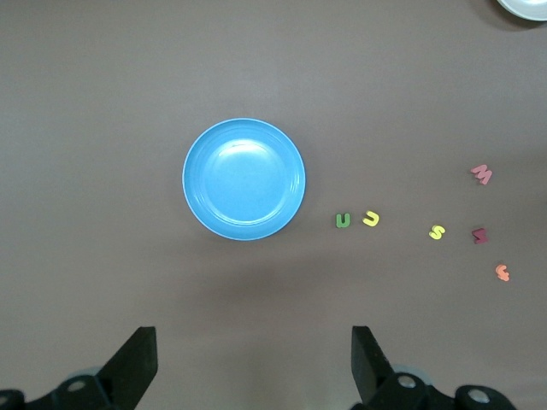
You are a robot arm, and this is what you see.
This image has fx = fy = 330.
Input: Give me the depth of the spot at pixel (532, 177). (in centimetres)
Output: Roughly 57.4cm.
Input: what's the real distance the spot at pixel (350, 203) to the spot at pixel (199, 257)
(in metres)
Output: Roughly 0.277m.
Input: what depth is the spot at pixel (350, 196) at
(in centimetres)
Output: Roughly 56.8cm.
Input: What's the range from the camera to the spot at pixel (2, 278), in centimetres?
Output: Roughly 56.6cm.
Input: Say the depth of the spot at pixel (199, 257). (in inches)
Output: Roughly 22.6in.
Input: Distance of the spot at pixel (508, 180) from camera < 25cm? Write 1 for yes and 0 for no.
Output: 0
